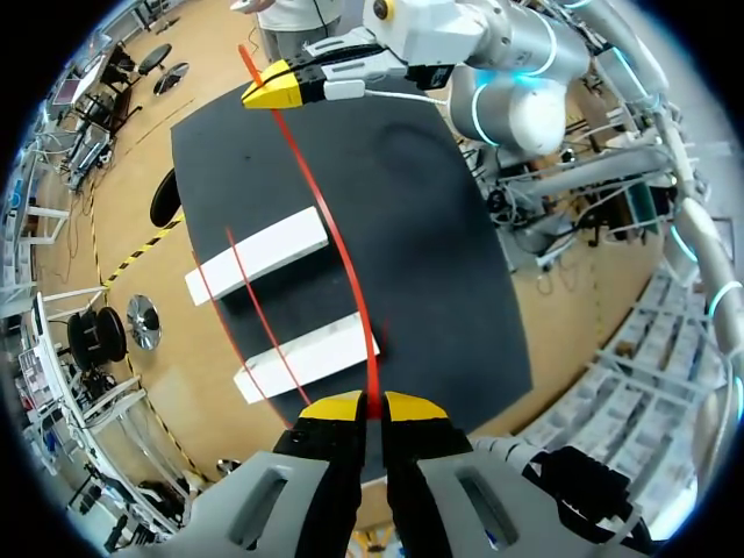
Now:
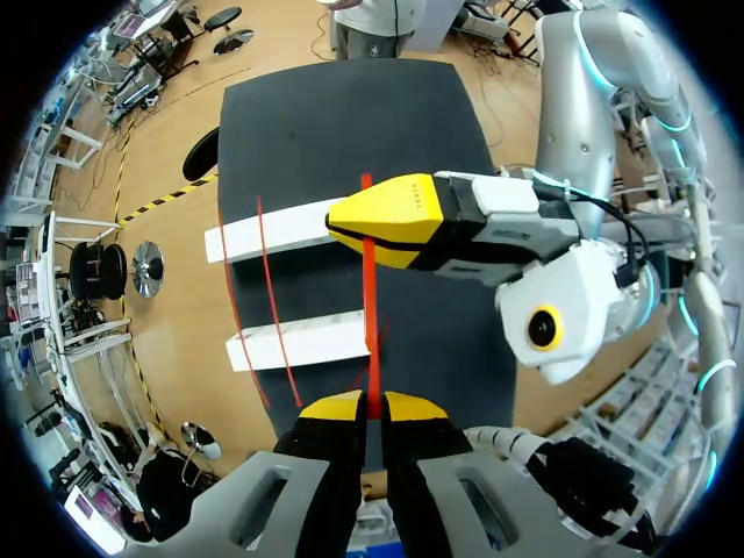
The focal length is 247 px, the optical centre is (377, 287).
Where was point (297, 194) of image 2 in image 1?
[265, 215]
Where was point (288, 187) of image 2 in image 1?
[255, 210]
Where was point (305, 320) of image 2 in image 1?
[303, 336]
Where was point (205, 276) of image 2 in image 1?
[197, 316]
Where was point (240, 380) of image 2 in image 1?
[257, 411]
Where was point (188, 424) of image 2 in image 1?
[223, 462]
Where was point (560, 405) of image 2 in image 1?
[577, 352]
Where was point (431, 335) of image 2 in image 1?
[431, 320]
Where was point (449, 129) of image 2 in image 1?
[400, 113]
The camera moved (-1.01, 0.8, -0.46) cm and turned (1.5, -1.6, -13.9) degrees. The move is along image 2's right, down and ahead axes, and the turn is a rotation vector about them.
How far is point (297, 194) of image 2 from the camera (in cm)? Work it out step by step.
Same point in image 1: (265, 215)
Lens distortion: too large to triangulate
Depth by eye ≈ 49.5 cm
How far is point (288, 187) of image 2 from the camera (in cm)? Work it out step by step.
Same point in image 1: (255, 210)
Lens distortion: too large to triangulate
Depth by eye ≈ 49.0 cm
